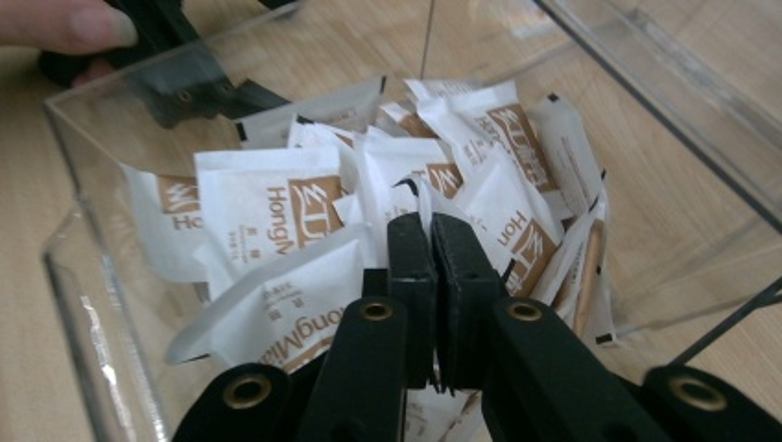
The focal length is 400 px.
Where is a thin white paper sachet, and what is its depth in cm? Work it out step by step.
Location: (270, 188)
Endpoints: (206, 224), (338, 218)
Size in pixels = √((338 - 206)² + (224 - 218)²) = 132 px
True size ≈ 4.4 cm
Distance = focal length × true size / size in pixels = 400 × 4.4 / 132 = 13.3 cm
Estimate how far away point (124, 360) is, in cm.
9.2
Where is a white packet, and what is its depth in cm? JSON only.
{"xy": [165, 196], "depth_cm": 14.2}
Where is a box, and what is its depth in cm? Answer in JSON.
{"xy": [679, 109], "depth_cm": 24.6}
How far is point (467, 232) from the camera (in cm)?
9.7
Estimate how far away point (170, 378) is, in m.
0.097
